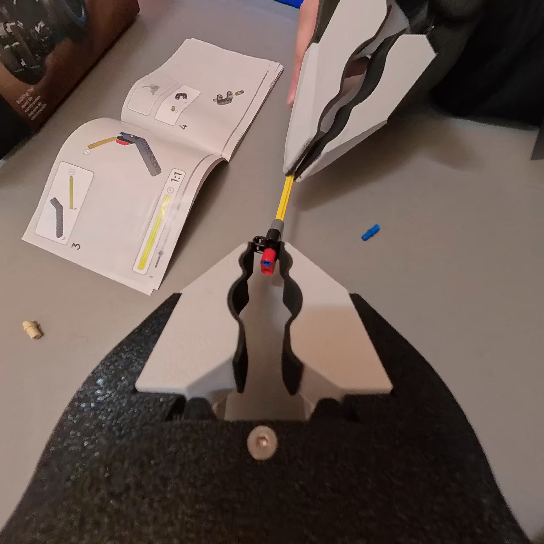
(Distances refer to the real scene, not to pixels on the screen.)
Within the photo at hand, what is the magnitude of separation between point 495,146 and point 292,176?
227mm

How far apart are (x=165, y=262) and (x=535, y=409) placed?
0.260m

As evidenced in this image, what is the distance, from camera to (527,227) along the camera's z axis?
21.5cm

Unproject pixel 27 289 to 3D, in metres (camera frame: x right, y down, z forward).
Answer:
(-0.163, 0.011, 0.161)

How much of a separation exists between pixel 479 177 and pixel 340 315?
0.239 m

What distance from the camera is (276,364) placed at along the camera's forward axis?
0.159 meters

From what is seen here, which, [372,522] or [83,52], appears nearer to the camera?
[372,522]

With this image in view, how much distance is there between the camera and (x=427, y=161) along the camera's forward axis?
0.762 ft

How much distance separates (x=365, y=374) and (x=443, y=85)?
30.9 centimetres

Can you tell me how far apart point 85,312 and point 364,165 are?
0.810 ft

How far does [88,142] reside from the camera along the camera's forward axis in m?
0.176

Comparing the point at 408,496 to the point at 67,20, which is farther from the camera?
the point at 67,20

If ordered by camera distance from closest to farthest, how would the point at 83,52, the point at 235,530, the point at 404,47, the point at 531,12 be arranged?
the point at 235,530 → the point at 404,47 → the point at 531,12 → the point at 83,52

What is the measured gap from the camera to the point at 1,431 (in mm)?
133

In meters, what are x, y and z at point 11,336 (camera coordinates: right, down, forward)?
(-0.162, 0.040, 0.150)

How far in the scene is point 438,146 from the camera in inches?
9.42

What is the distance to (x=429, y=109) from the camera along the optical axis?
25.8 cm

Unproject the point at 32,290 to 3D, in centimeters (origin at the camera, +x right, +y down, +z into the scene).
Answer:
(-15.9, 1.3, 16.0)

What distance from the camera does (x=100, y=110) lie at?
21.9cm

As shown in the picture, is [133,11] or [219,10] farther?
[219,10]

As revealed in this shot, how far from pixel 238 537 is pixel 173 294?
72 mm

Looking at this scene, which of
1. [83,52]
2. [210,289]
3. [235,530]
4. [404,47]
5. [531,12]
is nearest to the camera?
[235,530]

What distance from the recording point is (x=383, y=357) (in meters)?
0.073
